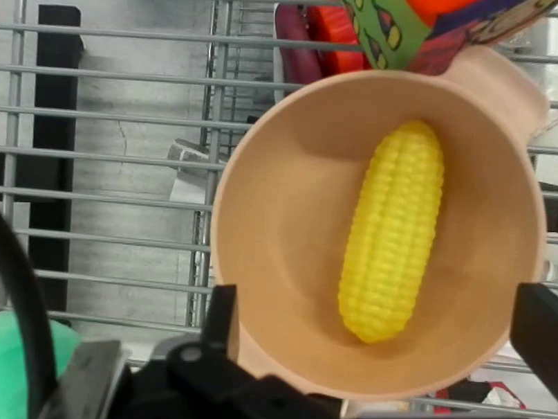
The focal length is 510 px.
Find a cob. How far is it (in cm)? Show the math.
Location: (397, 208)
Endpoints: (365, 342), (420, 121)
Size in pixels = √((420 − 365)² + (342 − 121)²) = 228 px
True size ≈ 9.3 cm
Distance = focal length × true size ÷ size in pixels = 510 × 9.3 ÷ 228 = 20.8 cm
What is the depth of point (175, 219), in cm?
97.3
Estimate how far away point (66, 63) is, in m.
0.907
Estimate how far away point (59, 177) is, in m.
0.901
